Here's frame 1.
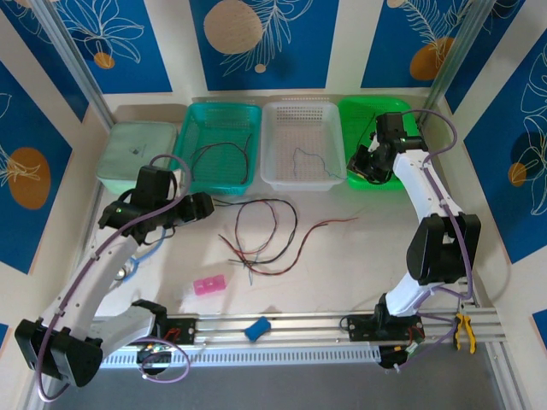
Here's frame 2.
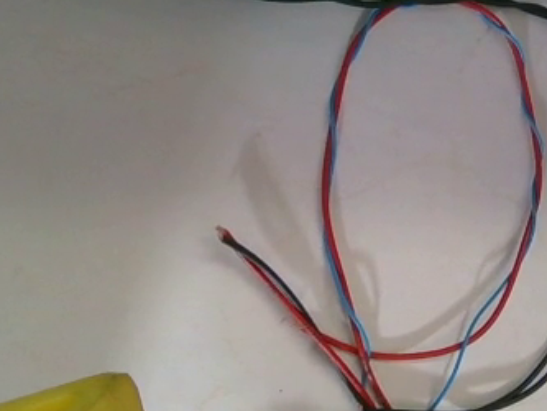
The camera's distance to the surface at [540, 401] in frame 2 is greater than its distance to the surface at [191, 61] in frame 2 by 0.059 metres.
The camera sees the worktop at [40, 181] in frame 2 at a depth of 0.265 metres.
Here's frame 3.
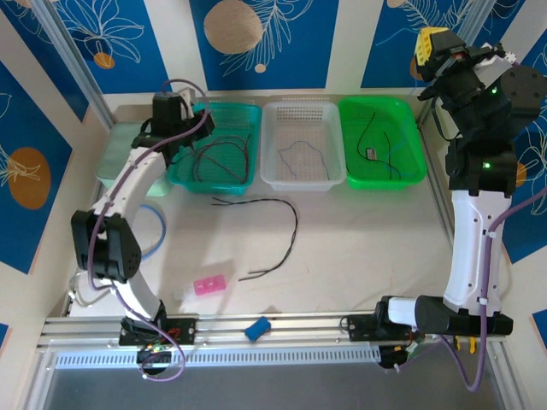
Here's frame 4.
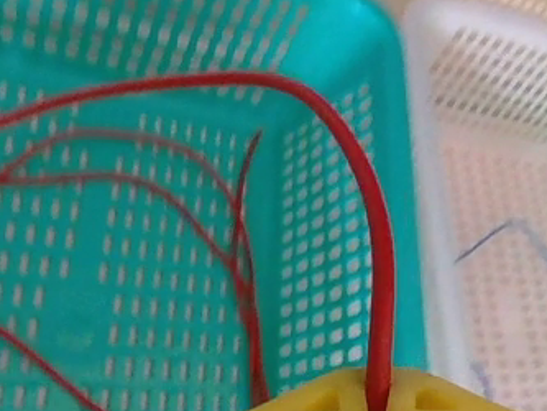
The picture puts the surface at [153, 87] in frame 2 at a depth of 0.278 metres.
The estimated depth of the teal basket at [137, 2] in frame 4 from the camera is 0.340 metres.
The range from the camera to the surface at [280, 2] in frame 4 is 0.341 metres.
